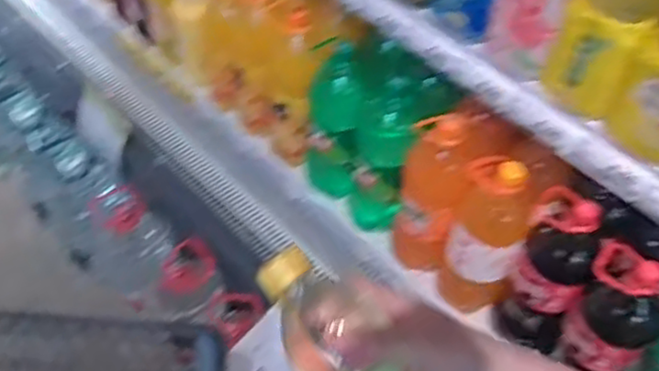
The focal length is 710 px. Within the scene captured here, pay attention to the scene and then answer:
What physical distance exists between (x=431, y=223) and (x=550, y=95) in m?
0.289

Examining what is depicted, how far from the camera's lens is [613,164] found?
0.841 metres

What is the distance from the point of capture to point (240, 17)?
47.43 inches

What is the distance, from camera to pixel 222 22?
4.012 ft

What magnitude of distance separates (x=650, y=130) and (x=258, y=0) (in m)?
0.667

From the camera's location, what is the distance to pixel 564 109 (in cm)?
86.8

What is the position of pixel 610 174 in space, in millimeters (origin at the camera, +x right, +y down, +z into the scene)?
(338, -13, 848)

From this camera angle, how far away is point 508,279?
102.2 cm

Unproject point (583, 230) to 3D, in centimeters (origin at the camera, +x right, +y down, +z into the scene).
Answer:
(31.8, 5.6, 88.6)

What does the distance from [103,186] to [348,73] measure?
638 mm

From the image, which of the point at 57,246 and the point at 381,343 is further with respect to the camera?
the point at 57,246

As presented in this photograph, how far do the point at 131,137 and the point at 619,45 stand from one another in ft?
3.137

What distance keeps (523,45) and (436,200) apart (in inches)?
10.92

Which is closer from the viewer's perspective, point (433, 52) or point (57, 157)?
point (433, 52)

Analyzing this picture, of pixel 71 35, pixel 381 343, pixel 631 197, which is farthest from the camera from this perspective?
pixel 71 35

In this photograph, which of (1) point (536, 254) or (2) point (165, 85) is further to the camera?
(2) point (165, 85)

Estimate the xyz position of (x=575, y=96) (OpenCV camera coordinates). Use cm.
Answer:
(29.2, -10.5, 84.0)

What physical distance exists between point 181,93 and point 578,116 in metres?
0.844

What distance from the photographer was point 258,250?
1265 mm

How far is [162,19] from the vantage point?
4.618 ft

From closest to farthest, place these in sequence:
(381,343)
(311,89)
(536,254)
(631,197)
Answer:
(381,343) < (631,197) < (536,254) < (311,89)

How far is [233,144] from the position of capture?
1426 millimetres

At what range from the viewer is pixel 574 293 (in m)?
0.931
